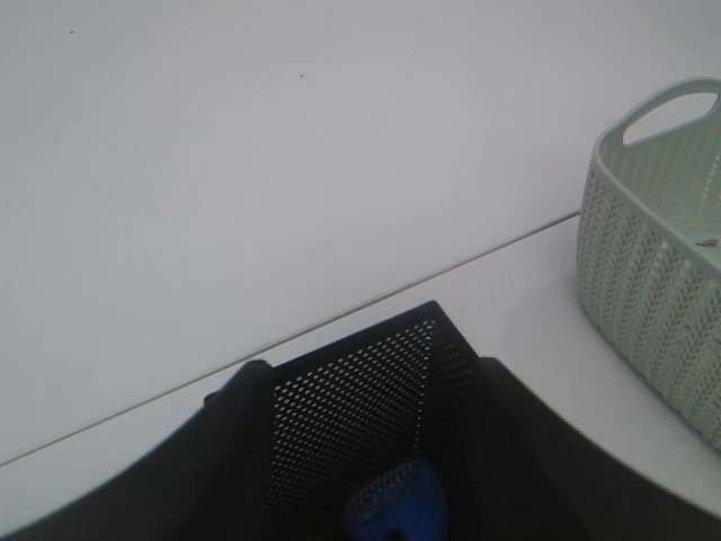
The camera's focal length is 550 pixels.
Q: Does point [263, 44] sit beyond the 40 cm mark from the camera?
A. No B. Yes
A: B. Yes
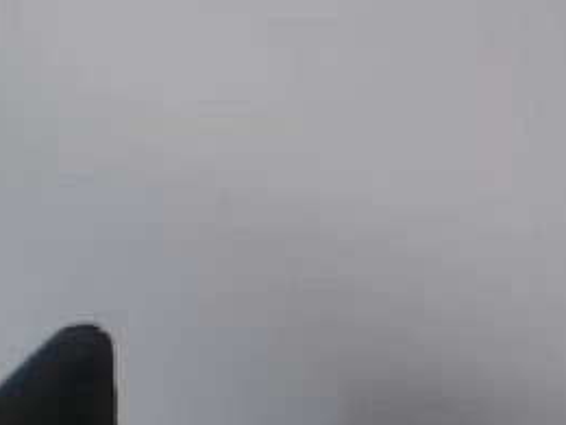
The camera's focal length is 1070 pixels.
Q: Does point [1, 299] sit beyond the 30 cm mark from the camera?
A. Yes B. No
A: A. Yes
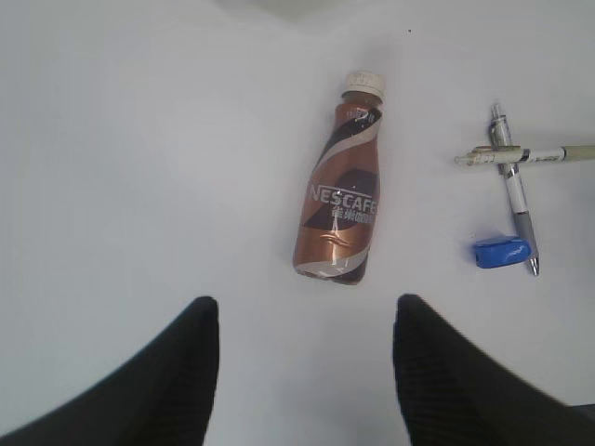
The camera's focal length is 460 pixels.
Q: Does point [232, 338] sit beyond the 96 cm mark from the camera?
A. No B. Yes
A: A. No
